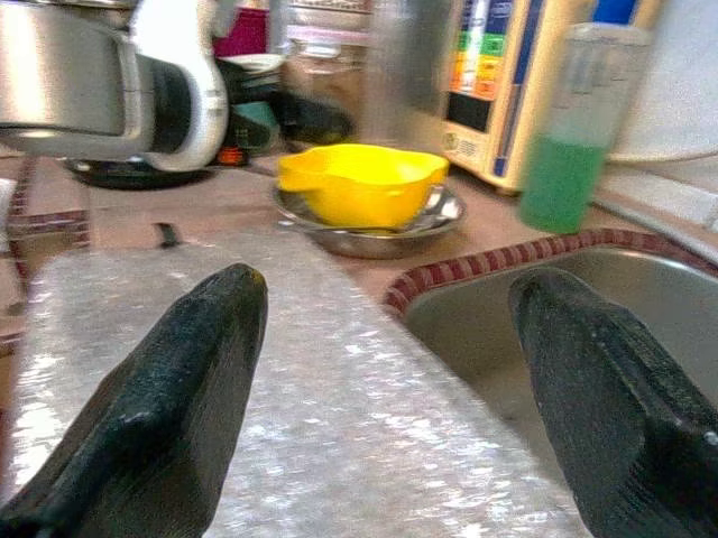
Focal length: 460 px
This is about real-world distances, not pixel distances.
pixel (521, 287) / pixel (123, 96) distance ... 19.8cm
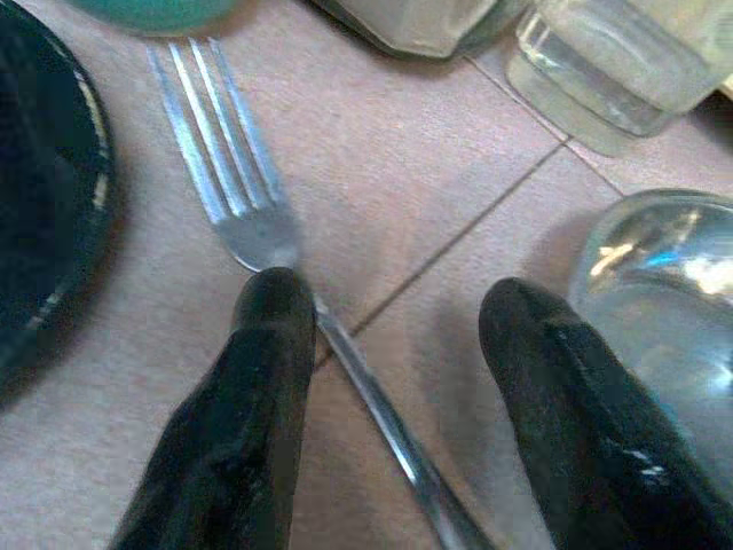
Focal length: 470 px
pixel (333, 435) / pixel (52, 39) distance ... 13.3cm
